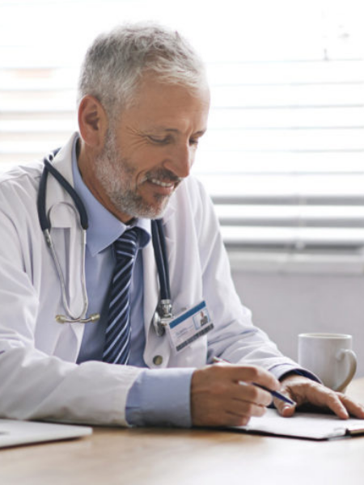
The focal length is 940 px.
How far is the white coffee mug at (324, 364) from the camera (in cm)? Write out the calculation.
Endpoints: (297, 362), (357, 362)
Real span ~ 11.3 cm
Span in pixels = 357 - 297 = 60 px
Distance from the camera = focal length * real span / span in pixels = 940 * 11.3 / 60 = 177.0 cm
